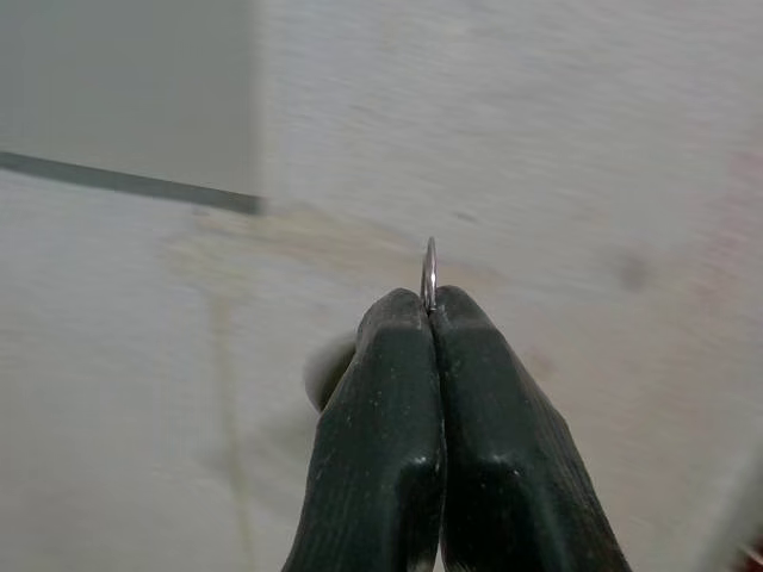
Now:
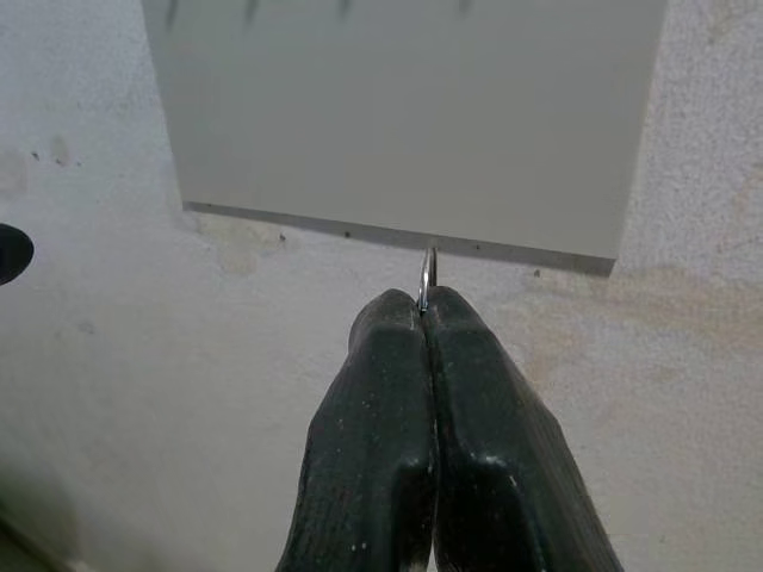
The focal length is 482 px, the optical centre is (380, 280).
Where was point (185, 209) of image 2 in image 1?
out of view
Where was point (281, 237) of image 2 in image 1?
out of view
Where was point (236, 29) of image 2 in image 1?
out of view
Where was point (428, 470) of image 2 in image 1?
on the gripper
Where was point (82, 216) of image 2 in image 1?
out of view
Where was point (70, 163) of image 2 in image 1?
out of view
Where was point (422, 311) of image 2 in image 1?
on the gripper
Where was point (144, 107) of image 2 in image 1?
out of view
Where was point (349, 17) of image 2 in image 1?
out of view
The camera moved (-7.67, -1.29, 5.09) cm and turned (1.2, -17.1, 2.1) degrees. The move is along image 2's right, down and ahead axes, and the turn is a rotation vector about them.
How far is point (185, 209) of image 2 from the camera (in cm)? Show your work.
Same point in image 1: out of view, so can't triangulate
Depth by eye ≈ 30.7 cm
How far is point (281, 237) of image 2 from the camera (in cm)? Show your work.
Same point in image 1: out of view, so can't triangulate
Depth by eye ≈ 27.7 cm
